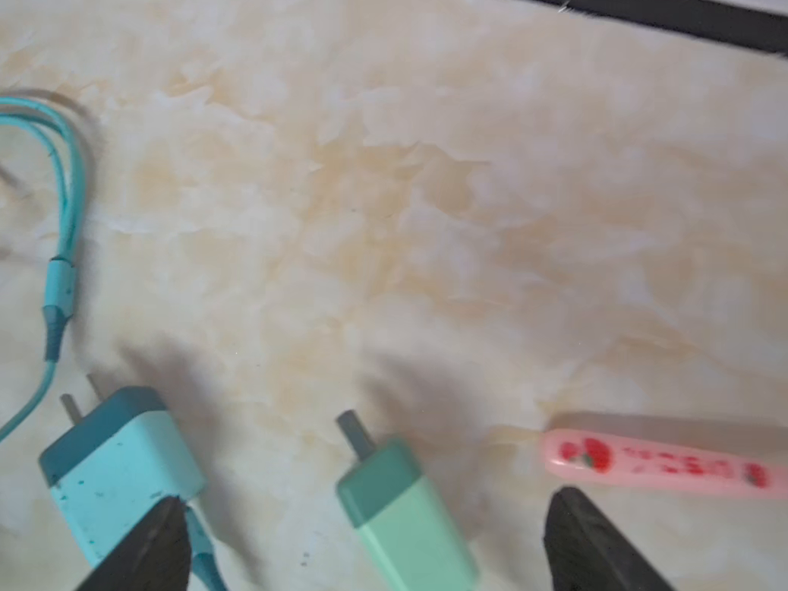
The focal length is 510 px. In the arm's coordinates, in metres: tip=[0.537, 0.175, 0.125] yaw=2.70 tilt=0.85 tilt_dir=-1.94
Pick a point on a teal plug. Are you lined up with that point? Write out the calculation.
Teal plug: at (395, 507)
Spot straight below the gripper: (389, 496)
Error right in the image ≈ 0.002 m
Error up in the image ≈ -0.004 m
Image right, in the arm's axes = (cos(yaw), sin(yaw)) = (cos(2.70), sin(2.70)) = (-0.904, 0.427)
Image up, in the arm's axes = (-sin(yaw), cos(yaw)) = (-0.427, -0.904)
Move = error right × image right + error up × image up = 0.002 × (-0.904, 0.427) + (-0.004) × (-0.427, -0.904) = (0.000, 0.004) m
New position = tip + move = (0.537, 0.175) + (0.000, 0.004) = (0.537, 0.179) m
Length of the move = √(0.000² + 0.004²) = 0.004 m
Lined up (within 0.02 m)? 0.004 < 0.02, so yes
